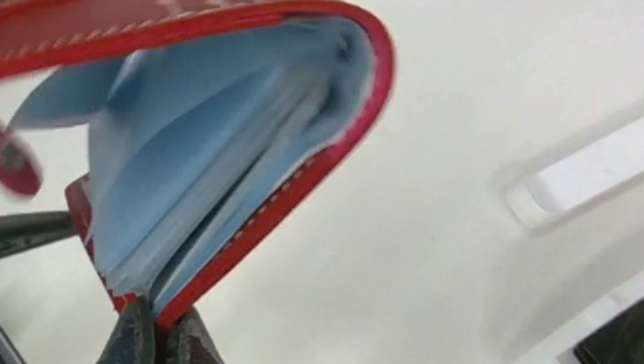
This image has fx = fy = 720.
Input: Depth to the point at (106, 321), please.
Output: 0.488 meters
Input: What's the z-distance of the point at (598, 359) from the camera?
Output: 0.435 meters
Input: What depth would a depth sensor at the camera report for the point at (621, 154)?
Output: 0.468 meters
